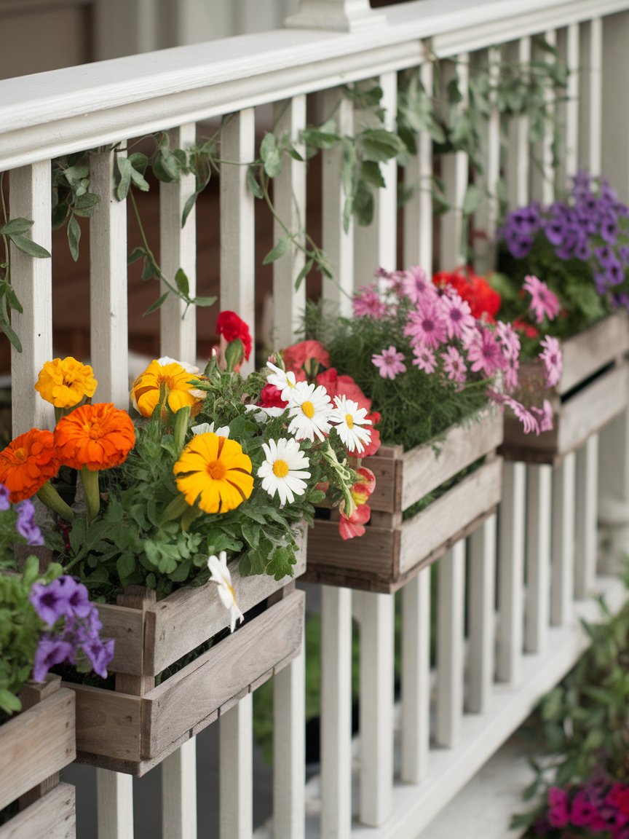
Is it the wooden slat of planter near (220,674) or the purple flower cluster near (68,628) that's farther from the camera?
the wooden slat of planter
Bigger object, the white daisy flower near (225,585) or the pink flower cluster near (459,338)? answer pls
the pink flower cluster
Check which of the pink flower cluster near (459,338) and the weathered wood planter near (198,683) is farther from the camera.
the pink flower cluster
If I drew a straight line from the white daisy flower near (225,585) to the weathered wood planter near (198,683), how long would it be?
15 centimeters
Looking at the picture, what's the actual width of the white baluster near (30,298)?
3 centimeters
